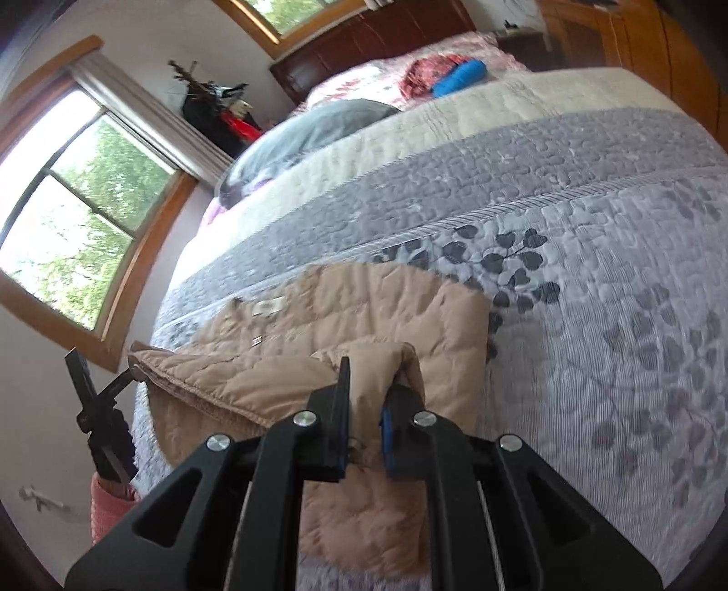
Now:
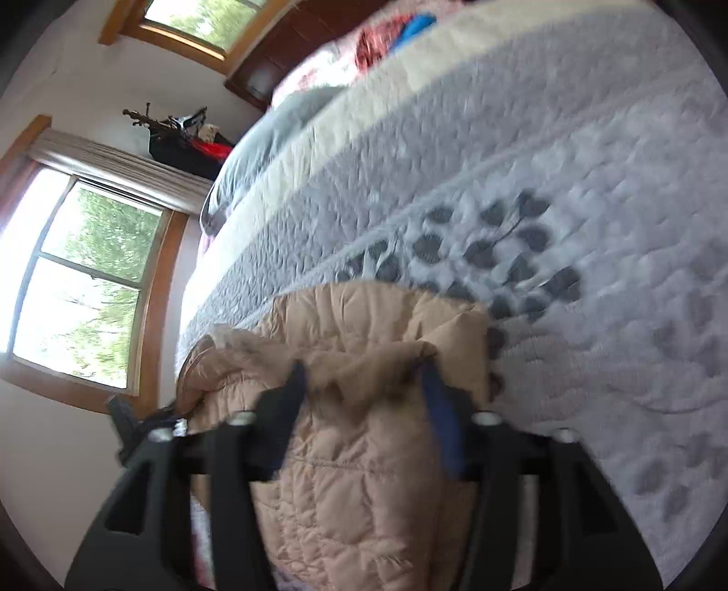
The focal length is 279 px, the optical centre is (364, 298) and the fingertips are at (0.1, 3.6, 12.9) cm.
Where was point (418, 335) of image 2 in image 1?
[441, 306]
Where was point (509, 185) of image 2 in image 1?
[520, 223]
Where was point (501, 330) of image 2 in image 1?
[500, 314]
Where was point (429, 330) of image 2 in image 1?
[449, 302]
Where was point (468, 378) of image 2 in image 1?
[472, 343]
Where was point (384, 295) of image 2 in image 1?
[417, 275]
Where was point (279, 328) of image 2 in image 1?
[309, 292]
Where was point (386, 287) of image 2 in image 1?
[419, 271]
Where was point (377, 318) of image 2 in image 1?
[409, 291]
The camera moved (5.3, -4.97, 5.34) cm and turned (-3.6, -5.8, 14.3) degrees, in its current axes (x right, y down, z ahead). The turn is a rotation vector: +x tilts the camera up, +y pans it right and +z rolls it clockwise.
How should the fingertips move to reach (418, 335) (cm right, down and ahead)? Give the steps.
Same point in image 1: (441, 306)
Lens distortion: small
Corrected for the turn = (441, 306) rotated by (3.6, 5.8, -14.3) degrees = (470, 265)
Disparity in y = 265 − 335 = -70 px
Pixels from centre = 265 − 298 = -33 px
Depth = (focal length × move down − pixels from centre × move ahead) ÷ disparity = (279 × (-4.97) − (-33) × 5.34) ÷ (-70) = (-1386.63 − (-176.22)) ÷ (-70) = -1210.41 ÷ (-70) = 17.3 cm
Right of the camera = (x − centre x) × depth ÷ focal length = (418 − 364) × 17.3 ÷ 279 = 3.3 cm
Down from the camera = (y − centre y) × depth ÷ focal length = (335 − 298) × 17.3 ÷ 279 = 2.3 cm
Offset = (right, down, depth) − fingertips = (3.3, 2.3, 17.3) − (0.1, 3.6, 12.9) = (3.2, -1.3, 4.4) cm
Between the fingers? no
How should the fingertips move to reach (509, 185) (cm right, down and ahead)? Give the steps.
Same point in image 1: (520, 223)
Lens distortion: too large to triangulate
Estimated depth ≈ 16.3 cm
Right of the camera ≈ 10.0 cm
Down from the camera ≈ -7.8 cm
Offset = (right, down, depth) − fingertips = (10.0, -7.8, 16.3) − (0.1, 3.6, 12.9) = (9.9, -11.4, 3.4) cm
Between the fingers? no
